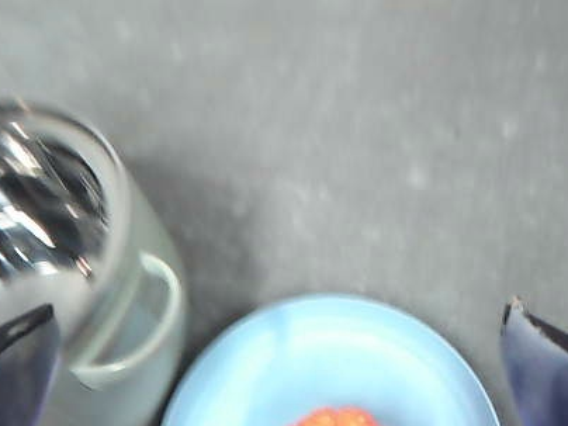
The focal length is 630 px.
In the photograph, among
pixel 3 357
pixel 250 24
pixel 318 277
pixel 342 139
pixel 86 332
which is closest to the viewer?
pixel 3 357

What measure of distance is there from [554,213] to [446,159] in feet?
0.300

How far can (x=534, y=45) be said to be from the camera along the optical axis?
0.569 meters

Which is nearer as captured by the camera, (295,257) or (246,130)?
(295,257)

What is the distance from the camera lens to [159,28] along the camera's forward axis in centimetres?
67.2

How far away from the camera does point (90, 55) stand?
0.663m

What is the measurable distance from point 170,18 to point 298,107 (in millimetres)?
208

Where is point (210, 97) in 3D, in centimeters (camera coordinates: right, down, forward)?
(-7.0, -10.9, 59.6)

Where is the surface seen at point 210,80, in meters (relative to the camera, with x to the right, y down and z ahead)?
(-0.072, -0.128, 0.611)

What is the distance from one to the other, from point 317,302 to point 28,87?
0.406 meters

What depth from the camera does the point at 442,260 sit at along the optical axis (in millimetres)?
454

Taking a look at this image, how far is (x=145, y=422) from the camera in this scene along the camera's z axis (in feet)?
1.261

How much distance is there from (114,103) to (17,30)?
0.634 feet

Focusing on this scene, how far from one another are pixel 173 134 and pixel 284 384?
0.862 feet

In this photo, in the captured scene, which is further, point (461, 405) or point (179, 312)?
point (461, 405)

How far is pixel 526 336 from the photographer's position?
4.71 inches

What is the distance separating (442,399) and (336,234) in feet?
0.478

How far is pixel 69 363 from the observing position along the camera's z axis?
1.018 feet

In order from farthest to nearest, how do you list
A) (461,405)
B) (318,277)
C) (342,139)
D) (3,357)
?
(342,139), (318,277), (461,405), (3,357)

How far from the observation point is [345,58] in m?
0.599

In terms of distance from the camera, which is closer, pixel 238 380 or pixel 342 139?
pixel 238 380

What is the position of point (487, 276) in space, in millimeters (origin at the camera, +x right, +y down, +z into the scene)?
(141, 44, 441)

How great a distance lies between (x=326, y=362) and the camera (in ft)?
1.378
